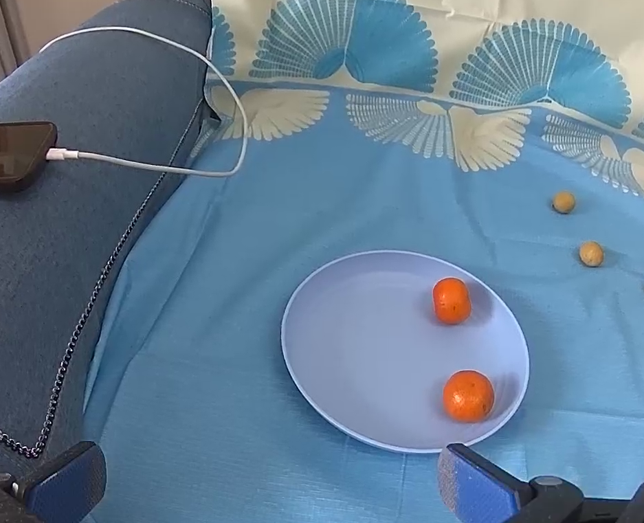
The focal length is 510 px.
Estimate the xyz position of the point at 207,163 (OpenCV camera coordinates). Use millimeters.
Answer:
(-133, -118, 589)

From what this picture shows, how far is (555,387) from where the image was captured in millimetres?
389

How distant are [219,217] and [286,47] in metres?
0.309

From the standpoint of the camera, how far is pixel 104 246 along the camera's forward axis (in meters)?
0.402

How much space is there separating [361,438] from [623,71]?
2.203 ft

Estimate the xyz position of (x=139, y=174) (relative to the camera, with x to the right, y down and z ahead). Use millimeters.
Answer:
(-170, -85, 459)

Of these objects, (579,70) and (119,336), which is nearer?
(119,336)

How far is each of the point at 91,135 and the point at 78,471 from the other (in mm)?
354

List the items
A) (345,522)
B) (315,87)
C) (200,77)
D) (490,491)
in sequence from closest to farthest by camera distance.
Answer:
(490,491) < (345,522) < (200,77) < (315,87)

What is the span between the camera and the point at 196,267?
1.517ft

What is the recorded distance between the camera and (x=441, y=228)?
1.731 feet

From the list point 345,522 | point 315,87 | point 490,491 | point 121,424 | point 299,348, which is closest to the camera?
point 490,491

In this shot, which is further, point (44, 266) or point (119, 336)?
point (119, 336)

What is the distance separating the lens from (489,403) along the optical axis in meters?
0.350

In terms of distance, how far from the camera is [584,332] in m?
0.434

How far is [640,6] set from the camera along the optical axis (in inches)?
23.33

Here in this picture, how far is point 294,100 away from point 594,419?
1.814 feet

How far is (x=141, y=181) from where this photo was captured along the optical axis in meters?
0.469

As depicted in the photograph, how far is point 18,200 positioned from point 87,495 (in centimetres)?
26.6

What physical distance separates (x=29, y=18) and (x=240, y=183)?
2.383 ft

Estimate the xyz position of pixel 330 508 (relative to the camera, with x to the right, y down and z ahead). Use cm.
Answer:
(0.8, 16.2, 30.9)

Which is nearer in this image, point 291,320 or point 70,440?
point 70,440

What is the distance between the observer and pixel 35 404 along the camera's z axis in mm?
284
